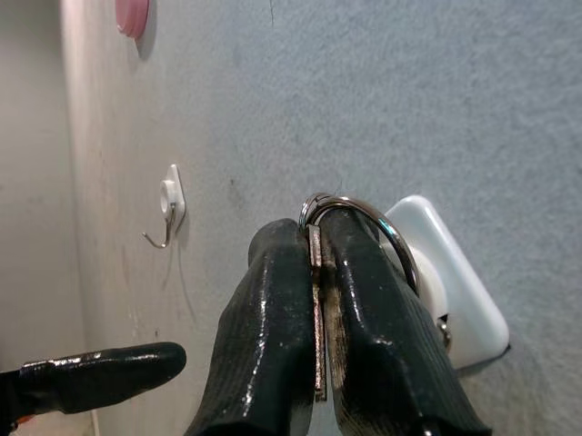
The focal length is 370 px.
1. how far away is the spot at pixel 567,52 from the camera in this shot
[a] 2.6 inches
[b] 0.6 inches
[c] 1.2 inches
[a]
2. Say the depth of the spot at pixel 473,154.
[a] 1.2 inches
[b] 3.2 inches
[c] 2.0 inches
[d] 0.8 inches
[b]
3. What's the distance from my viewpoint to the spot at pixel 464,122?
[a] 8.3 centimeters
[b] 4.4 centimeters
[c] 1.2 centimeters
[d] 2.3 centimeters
[a]
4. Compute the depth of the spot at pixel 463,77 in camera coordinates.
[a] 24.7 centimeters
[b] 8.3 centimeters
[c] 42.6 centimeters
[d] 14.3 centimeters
[b]
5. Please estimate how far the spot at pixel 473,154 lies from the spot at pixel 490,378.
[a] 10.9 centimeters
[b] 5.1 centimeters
[b]
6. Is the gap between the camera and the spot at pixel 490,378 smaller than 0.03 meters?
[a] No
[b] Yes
[a]
